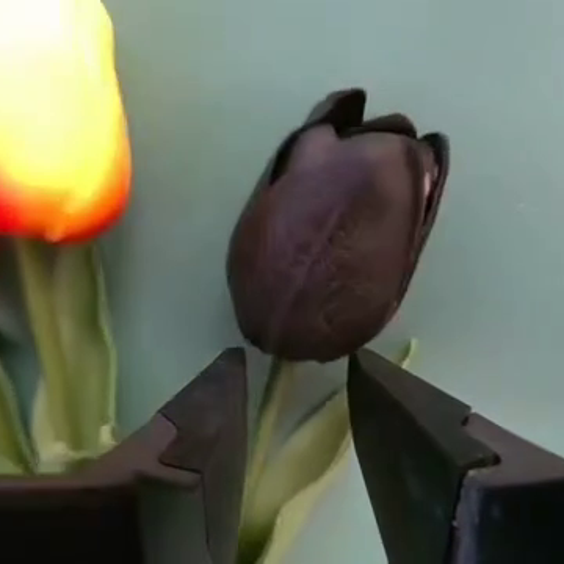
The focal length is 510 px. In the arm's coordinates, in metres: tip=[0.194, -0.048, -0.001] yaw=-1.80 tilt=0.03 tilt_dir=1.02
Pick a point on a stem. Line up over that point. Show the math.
Stem: at (271, 411)
Where the gripper would land: (308, 357)
Error right in the image: about -0.008 m
Error up in the image: about -0.013 m
Image right, in the arm's axes = (cos(yaw), sin(yaw)) = (cos(-1.80), sin(-1.80)) = (-0.227, -0.974)
Image up, in the arm's axes = (-sin(yaw), cos(yaw)) = (0.974, -0.227)
Move = error right * image right + error up * image up = -0.008 * (-0.227, -0.974) + (-0.013) * (0.974, -0.227) = (-0.011, 0.011) m
Goal = tip + move = (0.194, -0.048) + (-0.011, 0.011) = (0.183, -0.037) m
Length of the move = sqrt((-0.011)^2 + 0.011^2) = 0.016 m
Lined up before the move (within 0.02 m)? 0.016 < 0.02, so yes
